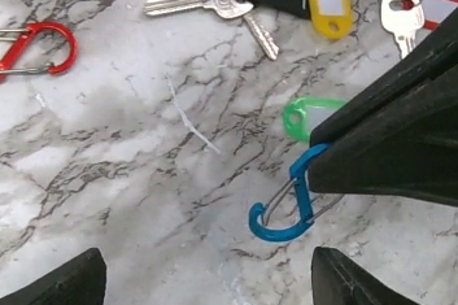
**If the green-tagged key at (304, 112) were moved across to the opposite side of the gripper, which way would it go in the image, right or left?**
Left

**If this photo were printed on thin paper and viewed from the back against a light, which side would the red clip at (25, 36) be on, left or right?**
Right

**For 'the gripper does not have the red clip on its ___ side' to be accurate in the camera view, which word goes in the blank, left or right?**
Right

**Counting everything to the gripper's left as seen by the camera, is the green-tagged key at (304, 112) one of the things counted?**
No

